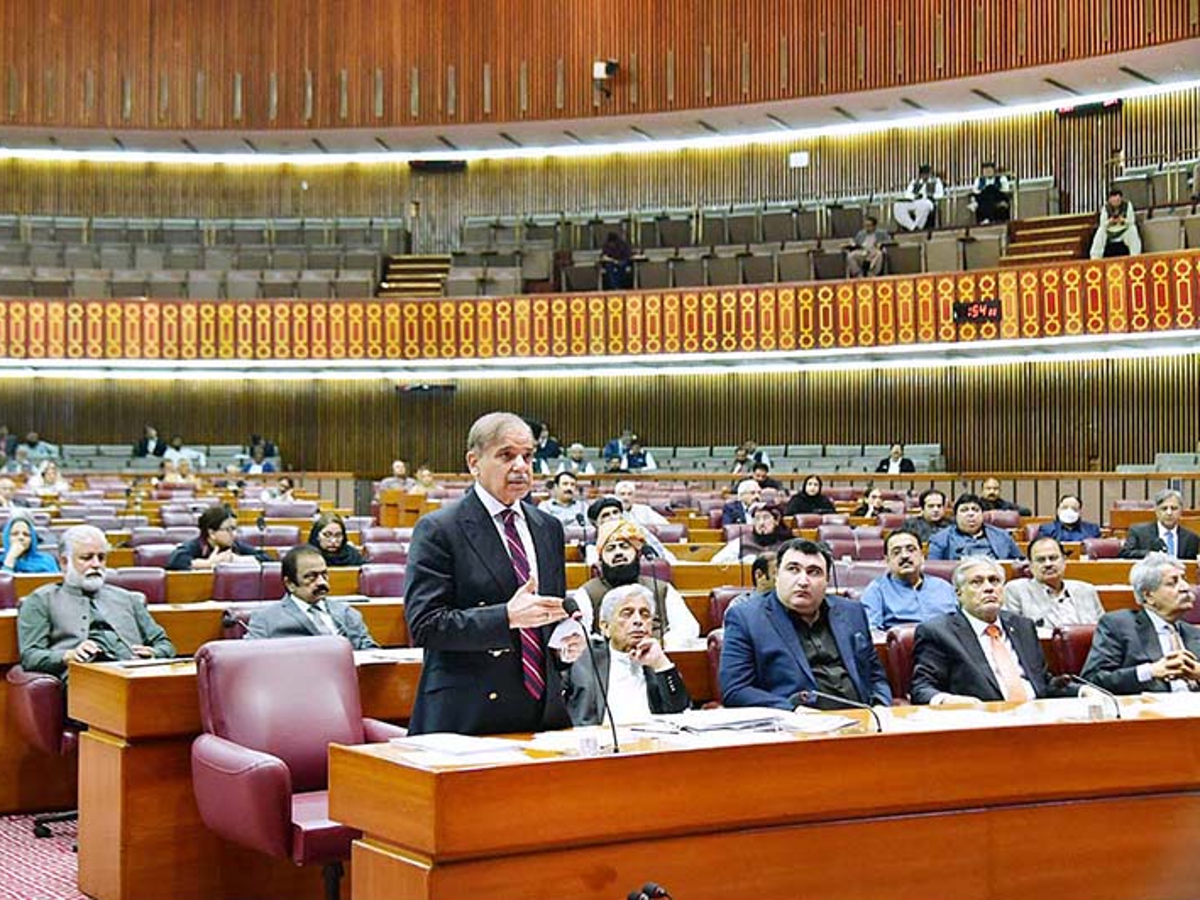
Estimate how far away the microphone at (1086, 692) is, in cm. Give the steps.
Edges: (1061, 675), (1118, 718)
Actual span across the view: about 23.6 cm
Apparent span = sqrt((1118 - 1061)^2 + (718 - 675)^2) = 71 px
Focal length: about 1590 px
Distance = focal length * actual span / apparent span = 1590 * 23.6 / 71 = 528.5 cm
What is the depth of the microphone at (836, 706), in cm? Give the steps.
Edges: (790, 696), (882, 725)
Actual span across the view: about 27.1 cm
Apparent span = sqrt((882 - 790)^2 + (725 - 696)^2) = 96 px
Distance = focal length * actual span / apparent span = 1590 * 27.1 / 96 = 448.8 cm
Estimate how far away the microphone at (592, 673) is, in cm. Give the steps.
Edges: (581, 616), (586, 727)
Actual span across the view: about 25.4 cm
Apparent span = sqrt((586 - 581)^2 + (727 - 616)^2) = 111 px
Distance = focal length * actual span / apparent span = 1590 * 25.4 / 111 = 363.8 cm
